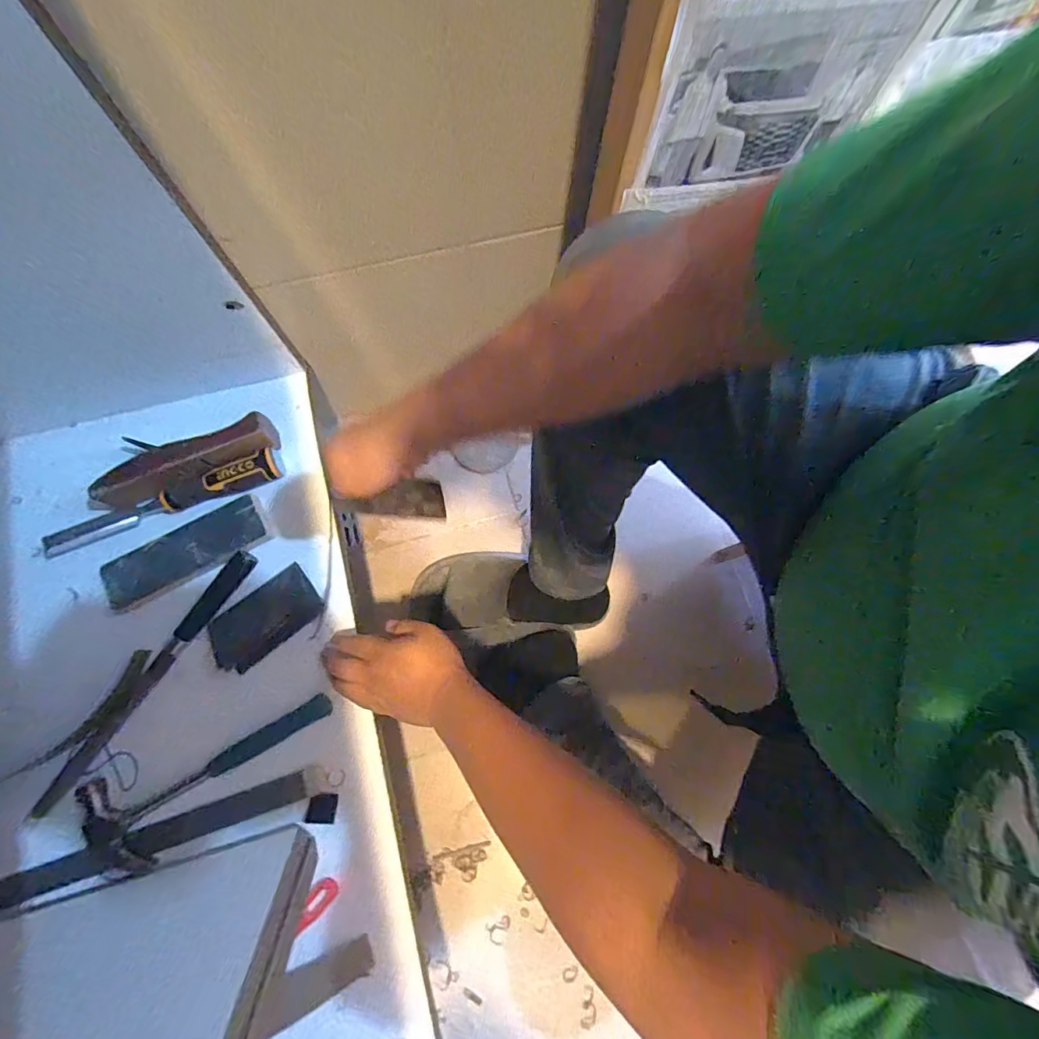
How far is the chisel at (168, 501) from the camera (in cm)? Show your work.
Endpoints: (42, 554), (281, 458)
True size: about 30.1 cm
Apparent size = sqrt((281 - 42)^2 + (554 - 458)^2) = 258 px
Focal length: about 460 px
Depth = focal length * true size / apparent size = 460 * 30.1 / 258 = 53.7 cm
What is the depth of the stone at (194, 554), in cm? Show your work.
Endpoints: (105, 594), (262, 515)
True size: about 20.2 cm
Apparent size = sqrt((262 - 105)^2 + (594 - 515)^2) = 176 px
Depth = focal length * true size / apparent size = 460 * 20.2 / 176 = 52.8 cm
